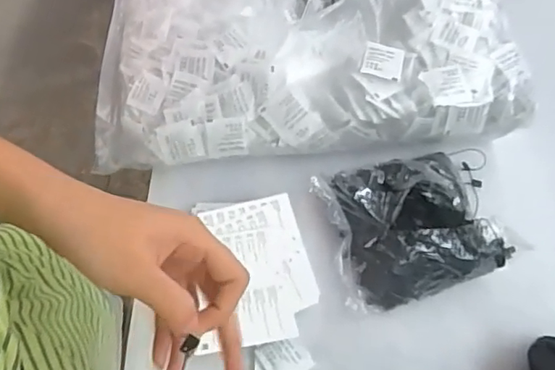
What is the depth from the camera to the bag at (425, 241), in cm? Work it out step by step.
Edges: (345, 279), (497, 226)
True size parallel to the image plane: about 15.8 cm
Size in pixels = sqrt((497 - 345)^2 + (279 - 226)^2) = 161 px
Focal length: about 540 px
Depth = focal length * true size / size in pixels = 540 * 15.8 / 161 = 53.0 cm
